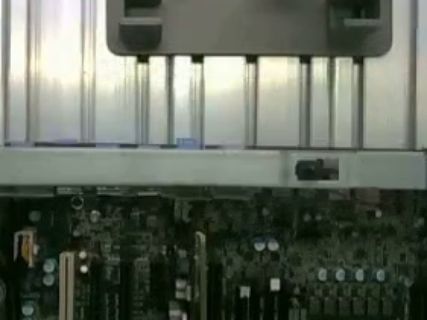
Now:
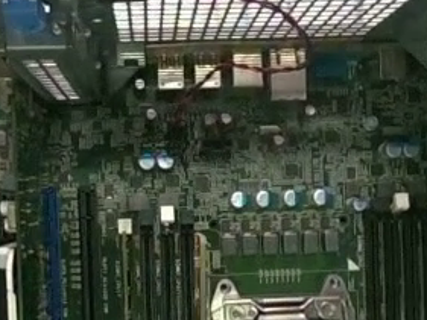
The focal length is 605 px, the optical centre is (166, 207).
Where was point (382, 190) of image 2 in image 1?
[424, 271]
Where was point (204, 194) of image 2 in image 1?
[297, 268]
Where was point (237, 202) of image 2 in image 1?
[322, 276]
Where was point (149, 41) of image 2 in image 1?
hidden
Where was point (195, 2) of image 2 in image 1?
hidden
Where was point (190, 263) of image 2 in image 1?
[286, 318]
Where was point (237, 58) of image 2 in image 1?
hidden
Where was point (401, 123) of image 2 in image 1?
out of view
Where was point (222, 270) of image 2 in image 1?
out of view
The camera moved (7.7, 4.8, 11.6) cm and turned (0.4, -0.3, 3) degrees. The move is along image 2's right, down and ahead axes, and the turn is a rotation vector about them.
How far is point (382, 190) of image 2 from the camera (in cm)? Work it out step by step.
Match in image 1: (424, 271)
Lens distortion: small
With the camera's turn undone = (424, 271) rotated by (-0.4, 0.3, -3) degrees = (431, 262)
Shift in y = 262 − 190 = 72 px
Pixels from centre = 262 − 207 = 55 px
Depth = (focal length × move down − pixels from centre × move ahead) ÷ shift = (605 × 4.8 − 55 × 11.6) ÷ 72 = (2904 − 638) ÷ 72 = 2266 ÷ 72 = 31.5 cm
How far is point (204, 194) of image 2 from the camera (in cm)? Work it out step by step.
Match in image 1: (297, 268)
Lens distortion: small
With the camera's turn undone = (297, 268) rotated by (-0.4, 0.3, -3) degrees = (304, 265)
Shift in x = 304 − 204 = 100 px
Pixels from centre = 304 − 166 = 138 px
Depth = (focal length × move right − pixels from centre × move ahead) ÷ shift = (605 × 7.7 − 138 × 11.6) ÷ 100 = (4658.5 − 1600.8) ÷ 100 = 3057.7 ÷ 100 = 30.6 cm
